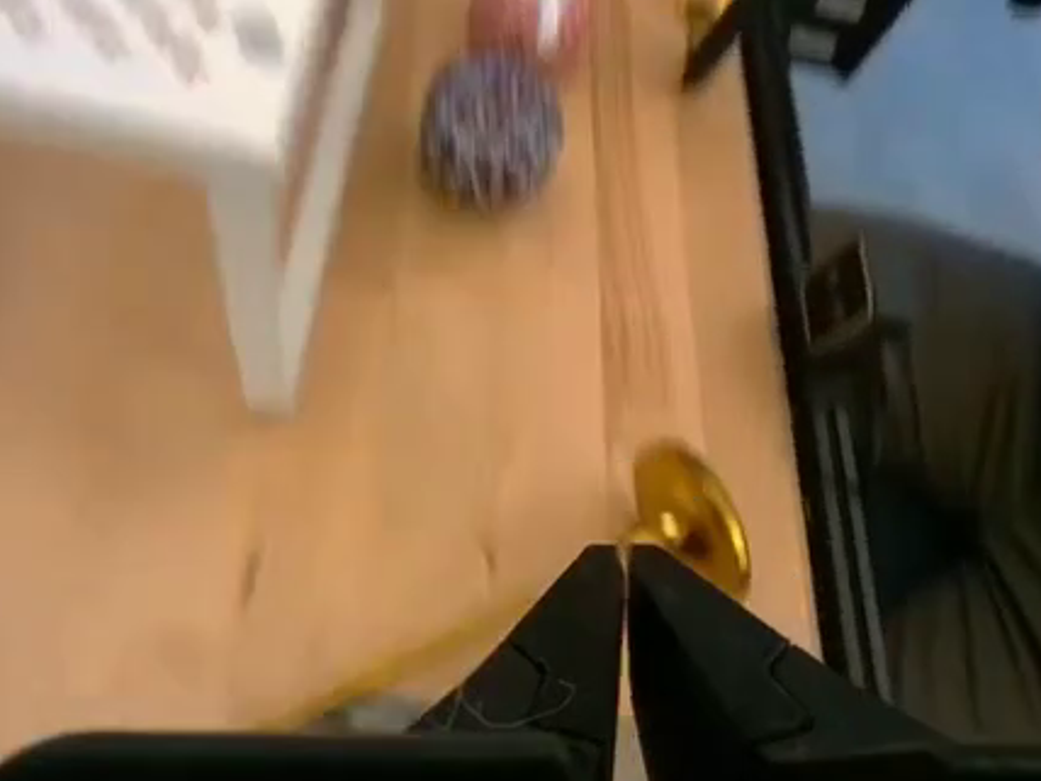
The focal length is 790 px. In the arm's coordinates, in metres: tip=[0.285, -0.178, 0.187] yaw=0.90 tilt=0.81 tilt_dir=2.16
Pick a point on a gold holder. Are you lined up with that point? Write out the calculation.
Gold holder: pixel (687, 509)
Going straight down, the gripper lands at: (403, 706)
Gap right in the image ≈ 0.088 m
Gap up in the image ≈ 0.066 m
Image right, in the arm's axes = (cos(yaw), sin(yaw)) = (cos(0.90), sin(0.90)) = (0.622, 0.783)
Image up, in the arm's axes = (-sin(yaw), cos(yaw)) = (-0.783, 0.622)
Move = gap right × image right + gap up × image up = 0.088 × (0.622, 0.783) + 0.066 × (-0.783, 0.622) = (0.003, 0.110) m
Goal = tip + move = (0.285, -0.178) + (0.003, 0.110) = (0.288, -0.068) m
Distance to move = √(0.003² + 0.110²) = 0.110 m
Lined up (within 0.02 m)? 0.110 ≥ 0.02, so no
